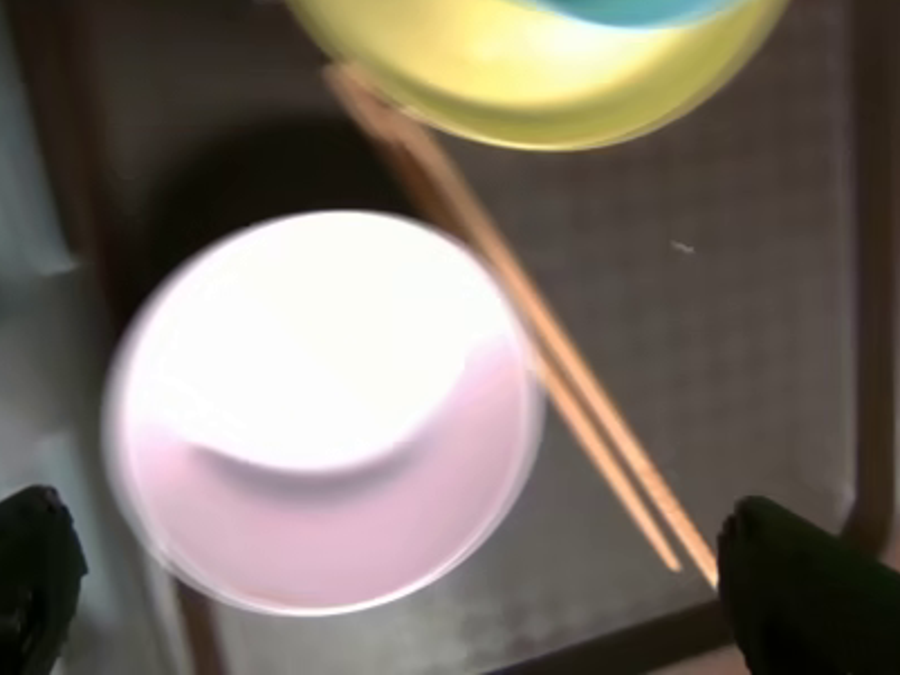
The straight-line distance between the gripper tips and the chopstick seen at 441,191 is 6.6in.
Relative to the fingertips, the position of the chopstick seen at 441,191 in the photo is higher.
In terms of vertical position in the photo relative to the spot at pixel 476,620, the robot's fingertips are further up.
